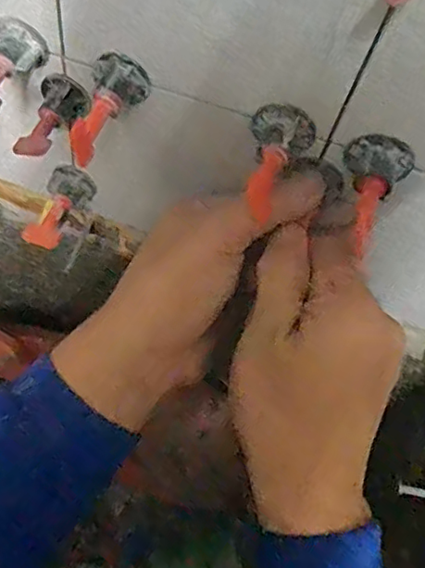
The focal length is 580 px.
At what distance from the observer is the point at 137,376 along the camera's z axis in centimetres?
28.4

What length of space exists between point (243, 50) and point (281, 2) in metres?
0.034

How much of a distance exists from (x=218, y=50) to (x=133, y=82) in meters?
0.051

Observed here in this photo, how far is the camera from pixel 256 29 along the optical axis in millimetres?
252

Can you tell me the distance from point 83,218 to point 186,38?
222 mm

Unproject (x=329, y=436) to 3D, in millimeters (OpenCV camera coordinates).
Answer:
(47, 62, 253)

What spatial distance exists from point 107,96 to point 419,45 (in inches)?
5.72

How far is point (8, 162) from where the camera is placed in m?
0.417

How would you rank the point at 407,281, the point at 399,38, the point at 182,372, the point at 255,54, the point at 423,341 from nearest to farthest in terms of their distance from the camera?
the point at 399,38 → the point at 255,54 → the point at 182,372 → the point at 407,281 → the point at 423,341

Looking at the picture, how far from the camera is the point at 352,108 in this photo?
27.6 centimetres

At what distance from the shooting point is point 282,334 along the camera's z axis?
0.262 metres

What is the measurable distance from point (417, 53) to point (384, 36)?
0.016m

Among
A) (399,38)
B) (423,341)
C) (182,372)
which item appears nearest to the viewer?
(399,38)

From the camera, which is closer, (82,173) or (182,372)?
(182,372)

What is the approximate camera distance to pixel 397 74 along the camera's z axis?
0.830ft

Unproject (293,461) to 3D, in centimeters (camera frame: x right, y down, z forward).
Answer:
(3.2, 7.1, 24.8)

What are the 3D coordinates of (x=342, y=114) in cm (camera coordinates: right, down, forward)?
(6.3, -8.3, 28.1)

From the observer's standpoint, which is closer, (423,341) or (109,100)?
(109,100)

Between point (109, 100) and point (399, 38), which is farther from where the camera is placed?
point (109, 100)

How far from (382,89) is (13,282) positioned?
501mm

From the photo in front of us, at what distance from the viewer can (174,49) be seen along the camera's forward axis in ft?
0.910

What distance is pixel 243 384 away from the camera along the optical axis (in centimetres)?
26.8

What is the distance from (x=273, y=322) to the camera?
0.873ft
